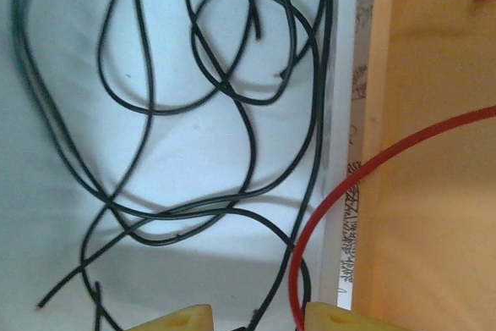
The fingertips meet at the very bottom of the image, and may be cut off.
the white tray at (37, 214) forward separation from fingertips along the approach axis ... 3.6 in.
the white tray at (37, 214) L/R of the gripper ... Left.
